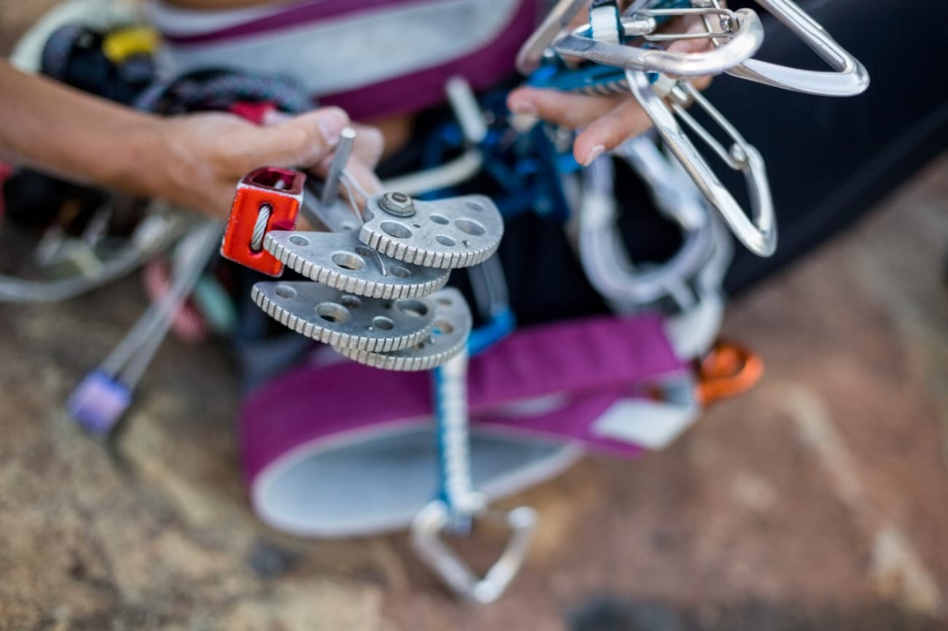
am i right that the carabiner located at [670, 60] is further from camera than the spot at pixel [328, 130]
Nope.

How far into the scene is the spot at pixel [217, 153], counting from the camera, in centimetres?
60.4 centimetres.

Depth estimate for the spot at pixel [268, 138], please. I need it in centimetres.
58.5 centimetres.

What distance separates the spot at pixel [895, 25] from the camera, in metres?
0.719 metres.

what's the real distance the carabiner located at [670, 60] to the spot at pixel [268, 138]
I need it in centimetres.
19.4 centimetres.

